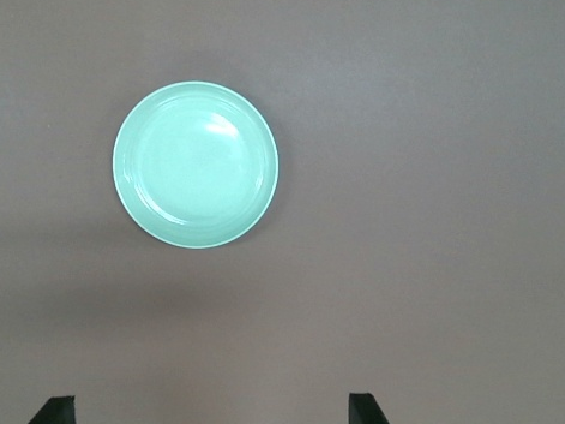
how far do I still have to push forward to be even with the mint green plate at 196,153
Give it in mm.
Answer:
Close to 430 millimetres.
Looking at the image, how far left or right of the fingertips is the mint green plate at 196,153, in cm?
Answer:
4.3 centimetres to the left, approximately.
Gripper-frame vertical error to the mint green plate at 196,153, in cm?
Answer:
Shift 11.1 centimetres up.
